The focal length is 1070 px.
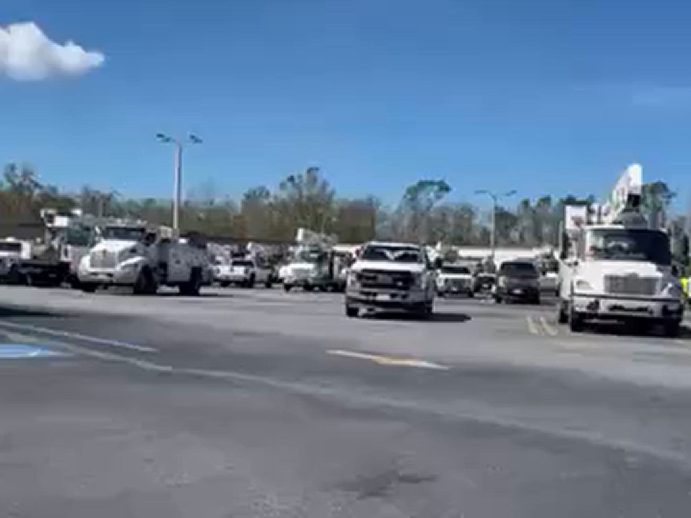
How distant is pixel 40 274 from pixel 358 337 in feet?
82.7

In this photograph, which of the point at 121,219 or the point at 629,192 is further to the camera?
the point at 121,219

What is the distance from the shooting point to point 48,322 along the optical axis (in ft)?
70.6

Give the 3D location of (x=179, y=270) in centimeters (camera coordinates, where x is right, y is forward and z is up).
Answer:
(-624, 4013, -44)

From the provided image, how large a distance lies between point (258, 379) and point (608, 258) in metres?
13.6

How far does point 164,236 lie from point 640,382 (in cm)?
2768

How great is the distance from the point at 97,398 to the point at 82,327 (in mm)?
9709

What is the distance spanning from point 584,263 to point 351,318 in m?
6.17

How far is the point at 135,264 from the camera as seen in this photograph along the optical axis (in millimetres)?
36917

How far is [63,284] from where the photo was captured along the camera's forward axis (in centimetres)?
4431

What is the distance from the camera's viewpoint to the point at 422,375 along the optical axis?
14334 mm

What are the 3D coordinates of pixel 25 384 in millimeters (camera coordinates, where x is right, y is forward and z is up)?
(-3651, 12209, -1436)

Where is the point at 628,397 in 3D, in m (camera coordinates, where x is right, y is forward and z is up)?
(3.39, 12.75, -1.66)

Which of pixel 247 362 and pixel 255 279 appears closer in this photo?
pixel 247 362

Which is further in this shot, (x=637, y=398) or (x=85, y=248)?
(x=85, y=248)

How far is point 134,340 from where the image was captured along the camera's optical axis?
18.3 m

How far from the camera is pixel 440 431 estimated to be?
9.78 meters

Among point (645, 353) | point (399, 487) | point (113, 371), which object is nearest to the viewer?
point (399, 487)

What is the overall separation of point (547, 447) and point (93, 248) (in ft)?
99.1

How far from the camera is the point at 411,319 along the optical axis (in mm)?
28437

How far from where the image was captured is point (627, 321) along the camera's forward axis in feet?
81.7

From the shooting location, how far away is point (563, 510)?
6889mm

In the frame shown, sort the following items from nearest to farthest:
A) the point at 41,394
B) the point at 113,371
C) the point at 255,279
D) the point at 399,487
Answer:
the point at 399,487, the point at 41,394, the point at 113,371, the point at 255,279
